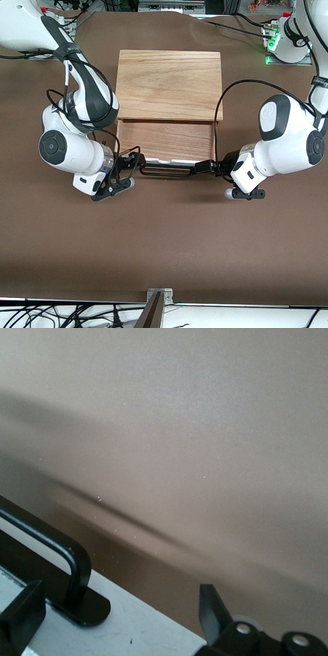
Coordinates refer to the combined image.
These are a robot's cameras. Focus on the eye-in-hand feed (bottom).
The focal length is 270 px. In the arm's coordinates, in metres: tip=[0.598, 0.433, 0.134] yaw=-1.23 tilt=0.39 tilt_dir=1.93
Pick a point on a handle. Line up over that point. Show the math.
Handle: pixel (3, 512)
Spot straight below the gripper: (176, 533)
Gap right in the image ≈ -0.064 m
Gap up in the image ≈ 0.050 m
Image right, in the arm's axes = (cos(yaw), sin(yaw)) = (cos(-1.23), sin(-1.23)) = (0.334, -0.942)
Image up, in the arm's axes = (-sin(yaw), cos(yaw)) = (0.942, 0.334)
Move = gap right × image right + gap up × image up = -0.064 × (0.334, -0.942) + 0.050 × (0.942, 0.334) = (0.026, 0.077) m
New position = tip + move = (0.598, 0.433) + (0.026, 0.077) = (0.624, 0.510) m
Distance to move = √(0.026² + 0.077²) = 0.081 m
Already lined up (within 0.02 m)? 0.081 ≥ 0.02, so no
